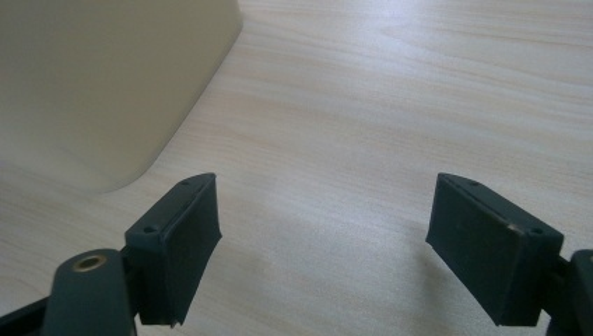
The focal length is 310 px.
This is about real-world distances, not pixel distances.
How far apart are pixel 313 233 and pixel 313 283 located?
19 mm

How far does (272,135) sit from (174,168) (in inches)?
1.94

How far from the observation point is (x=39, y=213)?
5.62 inches

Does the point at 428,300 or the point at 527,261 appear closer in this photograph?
the point at 527,261

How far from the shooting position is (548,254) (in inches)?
2.45

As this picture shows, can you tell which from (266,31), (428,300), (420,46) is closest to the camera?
(428,300)

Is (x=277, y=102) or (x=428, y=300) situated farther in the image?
(x=277, y=102)

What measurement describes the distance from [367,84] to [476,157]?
0.200 feet

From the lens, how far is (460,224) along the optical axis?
0.08 meters

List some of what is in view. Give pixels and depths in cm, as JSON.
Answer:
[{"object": "bin", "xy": [98, 84], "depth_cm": 11.0}]

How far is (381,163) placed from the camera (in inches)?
5.19

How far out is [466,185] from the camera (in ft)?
0.27

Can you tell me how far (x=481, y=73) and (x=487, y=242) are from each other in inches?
4.32

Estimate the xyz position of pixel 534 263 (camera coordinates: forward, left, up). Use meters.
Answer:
(0.063, -0.050, -0.020)

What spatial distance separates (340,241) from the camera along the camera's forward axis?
0.12 m

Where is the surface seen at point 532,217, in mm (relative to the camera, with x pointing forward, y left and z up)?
(68, -53, -11)

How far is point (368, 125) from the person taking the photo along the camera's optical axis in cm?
14.2

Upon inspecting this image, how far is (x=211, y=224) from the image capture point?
0.09 metres
